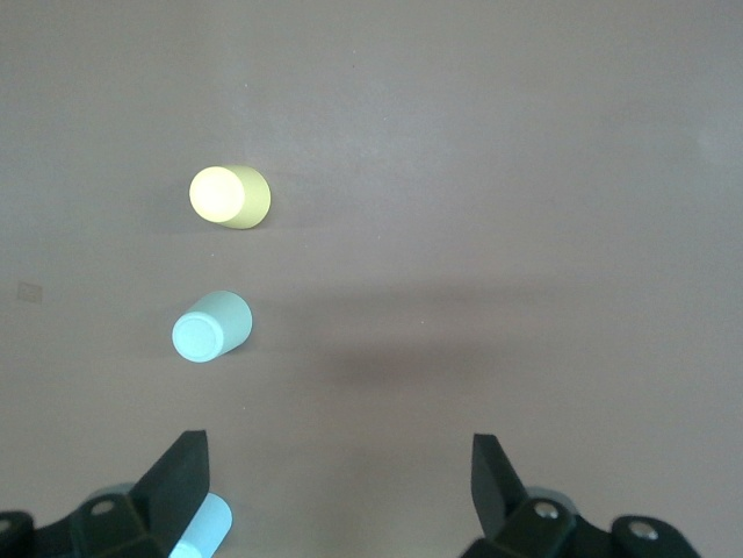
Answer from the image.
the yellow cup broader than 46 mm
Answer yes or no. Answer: Yes
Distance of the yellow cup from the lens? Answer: 457 mm
